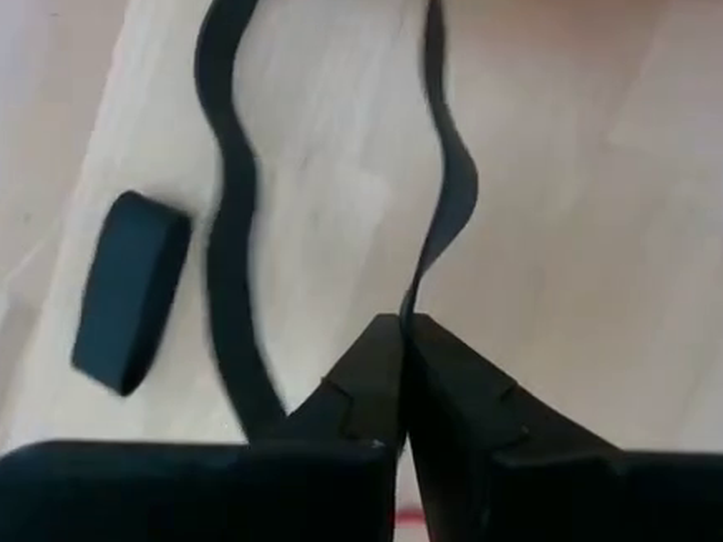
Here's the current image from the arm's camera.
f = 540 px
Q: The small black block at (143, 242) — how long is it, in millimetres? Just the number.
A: 56
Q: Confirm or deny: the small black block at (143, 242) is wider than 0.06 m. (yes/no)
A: No.
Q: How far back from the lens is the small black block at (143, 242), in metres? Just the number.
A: 0.154
